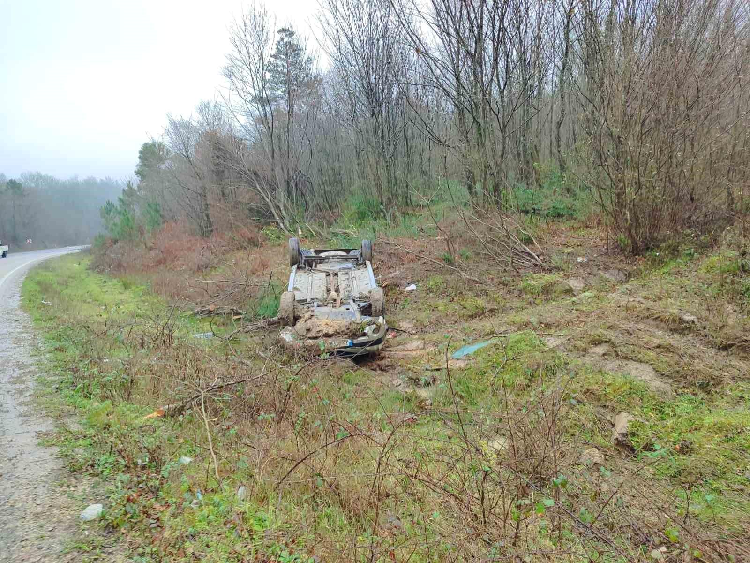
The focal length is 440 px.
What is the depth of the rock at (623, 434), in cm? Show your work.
Endpoints: (623, 412), (624, 449)
Physical span ≈ 35.2 cm
Apparent span = √((624 - 623)² + (449 - 412)²) = 37 px
Depth = focal length × physical span / apparent span = 440 × 35.2 / 37 = 418.6 cm
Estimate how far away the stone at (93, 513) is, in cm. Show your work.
Endpoints: (80, 517), (104, 508)
Physical span ≈ 17.5 cm
Apparent span = √((104 - 80)² + (517 - 508)²) = 26 px
Depth = focal length × physical span / apparent span = 440 × 17.5 / 26 = 296.2 cm
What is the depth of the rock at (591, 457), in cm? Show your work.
Endpoints: (579, 458), (604, 458)
Physical span ≈ 22.2 cm
Apparent span = 604 - 579 = 25 px
Depth = focal length × physical span / apparent span = 440 × 22.2 / 25 = 390.7 cm
